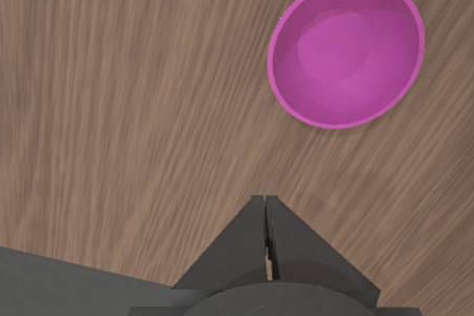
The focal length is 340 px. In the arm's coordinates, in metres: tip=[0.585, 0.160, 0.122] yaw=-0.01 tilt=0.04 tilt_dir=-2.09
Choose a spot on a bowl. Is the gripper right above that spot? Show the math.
Bowl: pixel (346, 51)
Where the gripper would land: (259, 108)
Offset right in the image ≈ 0.060 m
Offset up in the image ≈ 0.047 m
Image right, in the arm's axes = (cos(yaw), sin(yaw)) = (cos(-0.01), sin(-0.01)) = (1.000, -0.010)
Image up, in the arm's axes = (-sin(yaw), cos(yaw)) = (0.010, 1.000)
Move = offset right · image right + offset up · image up = 0.060 · (1.000, -0.010) + 0.047 · (0.010, 1.000) = (0.060, 0.046) m
New position = tip + move = (0.585, 0.160) + (0.060, 0.046) = (0.645, 0.206) m
Length of the move = √(0.060² + 0.046²) = 0.076 m
Lined up (within 0.02 m)? 0.076 ≥ 0.02, so no
